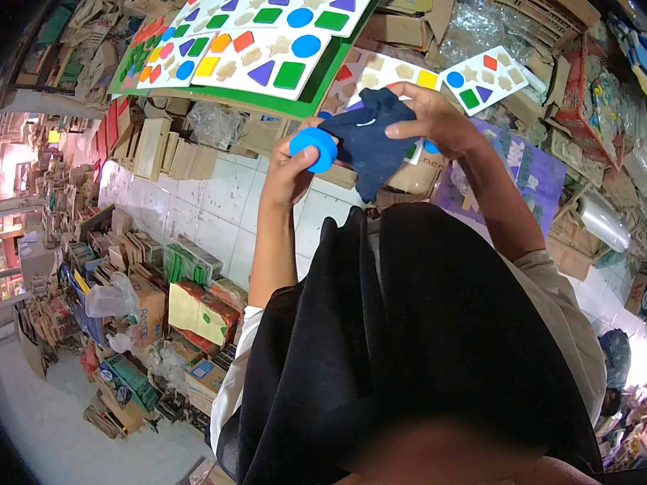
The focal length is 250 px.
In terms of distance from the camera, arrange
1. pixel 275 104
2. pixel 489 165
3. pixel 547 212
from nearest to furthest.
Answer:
pixel 489 165 → pixel 275 104 → pixel 547 212

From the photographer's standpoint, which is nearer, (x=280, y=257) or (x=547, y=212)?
(x=280, y=257)

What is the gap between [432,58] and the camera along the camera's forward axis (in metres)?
0.61

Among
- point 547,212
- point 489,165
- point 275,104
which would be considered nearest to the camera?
point 489,165

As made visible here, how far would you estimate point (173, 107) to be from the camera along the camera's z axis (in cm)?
107.2

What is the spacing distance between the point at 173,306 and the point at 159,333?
27.6 centimetres

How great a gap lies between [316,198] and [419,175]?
2.952ft

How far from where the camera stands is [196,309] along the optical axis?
148.8cm

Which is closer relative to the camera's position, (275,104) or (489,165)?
(489,165)

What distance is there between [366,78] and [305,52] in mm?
300

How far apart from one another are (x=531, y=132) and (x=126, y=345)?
2458 millimetres

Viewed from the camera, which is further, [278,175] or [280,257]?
[280,257]

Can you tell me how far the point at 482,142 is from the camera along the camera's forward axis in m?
0.23

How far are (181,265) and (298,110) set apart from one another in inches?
60.74

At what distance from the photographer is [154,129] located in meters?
1.19

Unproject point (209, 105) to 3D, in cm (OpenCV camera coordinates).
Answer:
(-57.8, -67.5, 100.5)

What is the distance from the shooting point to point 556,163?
0.67 metres

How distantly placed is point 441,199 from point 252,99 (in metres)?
0.78

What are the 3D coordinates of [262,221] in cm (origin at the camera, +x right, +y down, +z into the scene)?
(-8.6, -2.9, 34.1)

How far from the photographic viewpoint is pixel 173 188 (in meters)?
1.85

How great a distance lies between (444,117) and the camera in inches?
9.12

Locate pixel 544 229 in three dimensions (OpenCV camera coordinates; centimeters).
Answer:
(100.7, -6.5, 79.9)

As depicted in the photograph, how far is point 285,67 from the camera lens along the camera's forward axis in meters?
0.38
